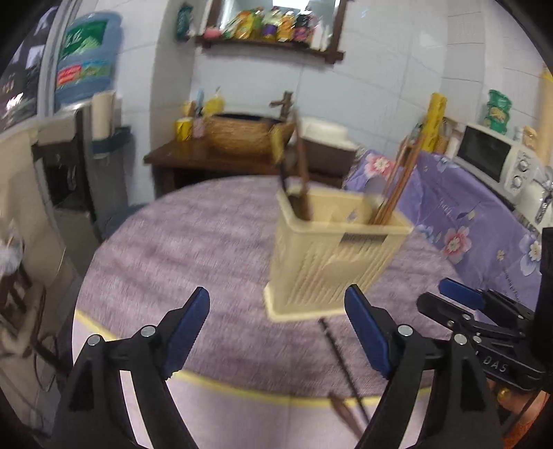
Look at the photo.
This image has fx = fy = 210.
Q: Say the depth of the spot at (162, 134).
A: about 79 cm
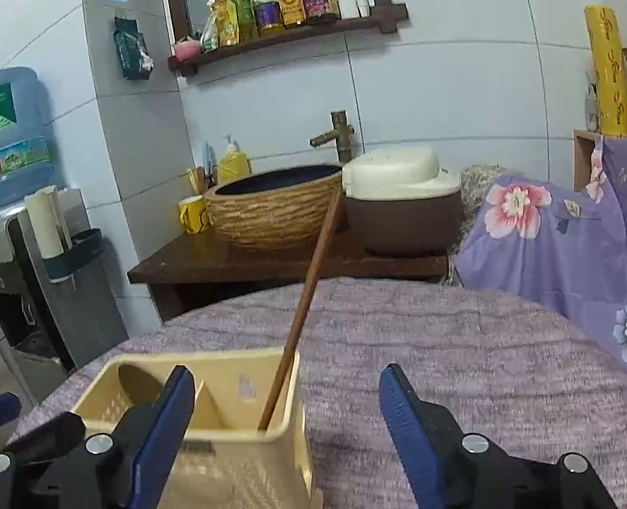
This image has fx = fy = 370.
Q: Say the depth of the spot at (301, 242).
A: about 83 cm
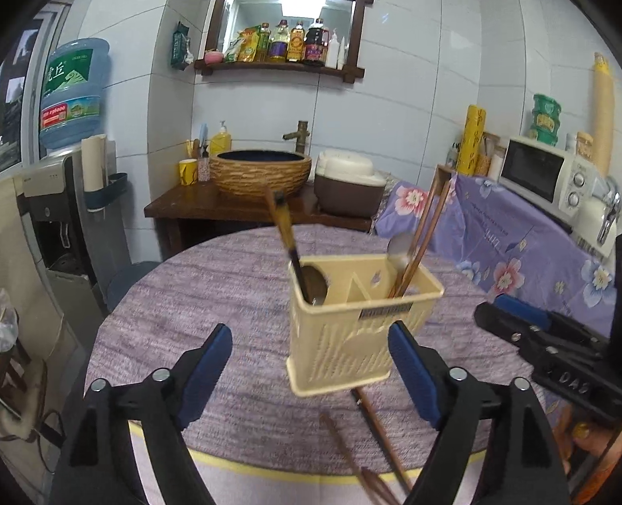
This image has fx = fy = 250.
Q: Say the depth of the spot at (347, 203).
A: about 74 cm
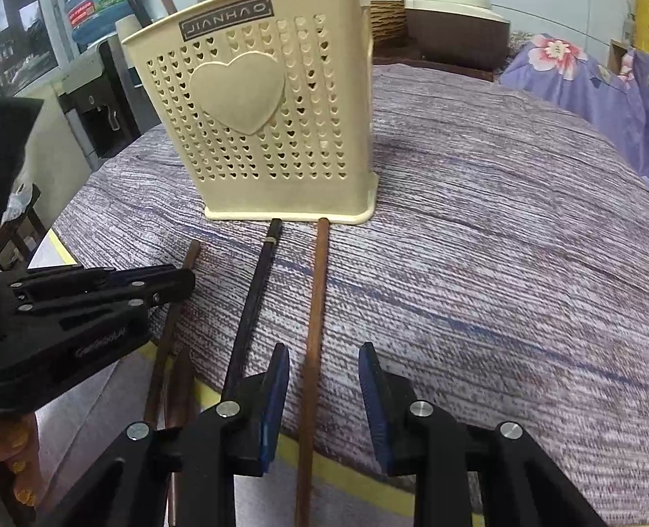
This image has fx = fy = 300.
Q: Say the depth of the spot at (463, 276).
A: about 16 cm
